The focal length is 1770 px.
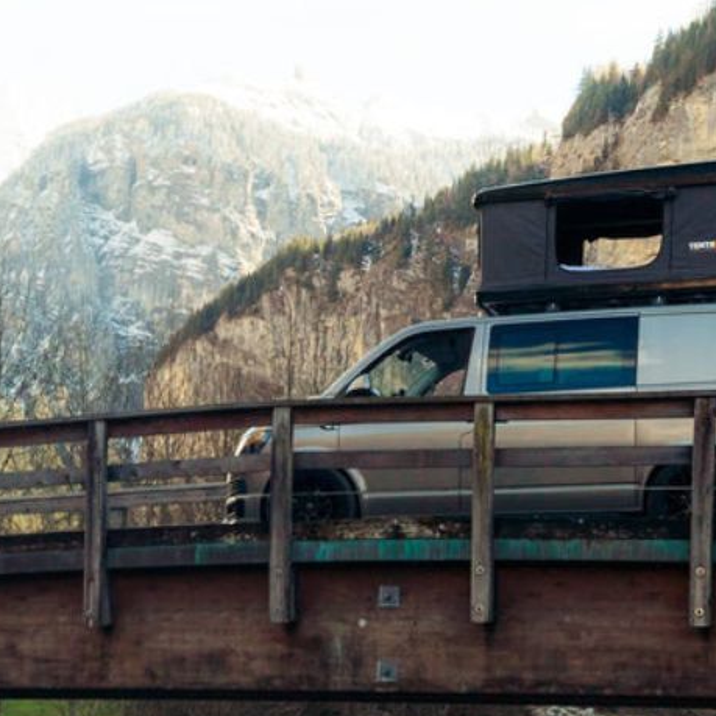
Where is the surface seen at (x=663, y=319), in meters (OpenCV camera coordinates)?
(2.57, -0.33, 14.98)

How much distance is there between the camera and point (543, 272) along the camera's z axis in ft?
54.2

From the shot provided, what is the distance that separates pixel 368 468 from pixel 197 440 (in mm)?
31863

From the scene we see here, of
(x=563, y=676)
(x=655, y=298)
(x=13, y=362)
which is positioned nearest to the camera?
(x=563, y=676)

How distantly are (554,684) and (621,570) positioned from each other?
3.28 ft

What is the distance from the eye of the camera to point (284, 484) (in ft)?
46.2

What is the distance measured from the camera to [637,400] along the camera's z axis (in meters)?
13.4

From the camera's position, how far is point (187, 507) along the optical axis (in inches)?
1530

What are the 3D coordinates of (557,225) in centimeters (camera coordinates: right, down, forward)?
(190, -126, 1690)

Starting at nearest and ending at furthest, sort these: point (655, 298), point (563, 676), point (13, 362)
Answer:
point (563, 676)
point (655, 298)
point (13, 362)

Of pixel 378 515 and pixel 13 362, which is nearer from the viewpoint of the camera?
pixel 378 515

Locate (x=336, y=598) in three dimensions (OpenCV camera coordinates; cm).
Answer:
(-17, 192, 1418)

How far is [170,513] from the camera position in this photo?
40.7 meters

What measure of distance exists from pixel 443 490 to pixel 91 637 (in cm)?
319

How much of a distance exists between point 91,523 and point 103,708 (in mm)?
23213

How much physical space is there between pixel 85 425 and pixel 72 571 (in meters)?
1.23

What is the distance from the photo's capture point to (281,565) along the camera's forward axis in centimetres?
1398

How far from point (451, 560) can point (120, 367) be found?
48201 mm

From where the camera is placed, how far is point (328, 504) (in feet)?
49.2

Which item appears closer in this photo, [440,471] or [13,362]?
[440,471]

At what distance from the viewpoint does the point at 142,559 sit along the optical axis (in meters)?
14.5

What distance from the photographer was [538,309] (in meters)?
16.6

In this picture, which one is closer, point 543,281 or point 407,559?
point 407,559
